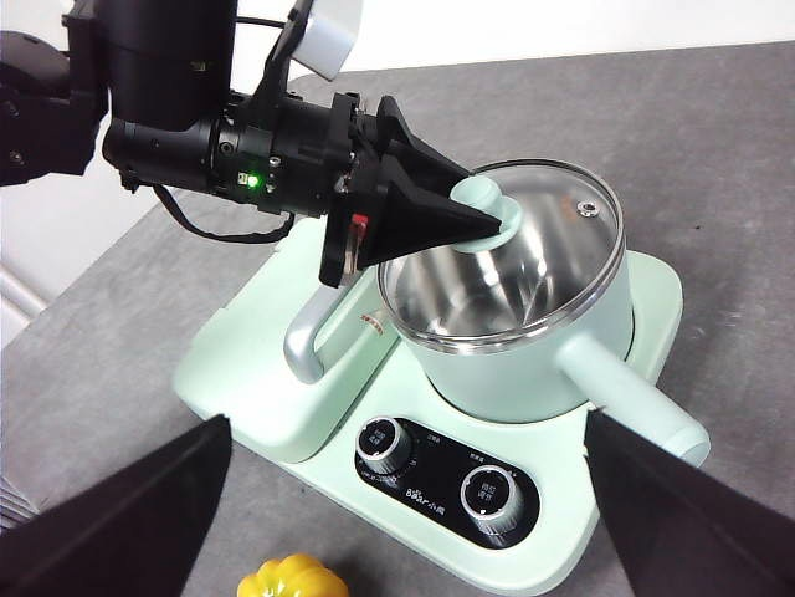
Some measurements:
(1) Estimate the distance from the fingertips to the pumpkin.
Solution: ~11.3 in
(2) Determine whether the gripper is lined up with the lid to a tolerance of 2 in. True or false?
Solution: False
(3) In the direction the gripper is pointing, how far off is the lid?
Solution: ~9.5 in
(4) From the fingertips, how far forward (along the gripper axis) is the steamer?
Solution: ~6.8 in
(5) In this wrist-cam shot, is the steamer on the left or the right side of the fingers?
Solution: Right
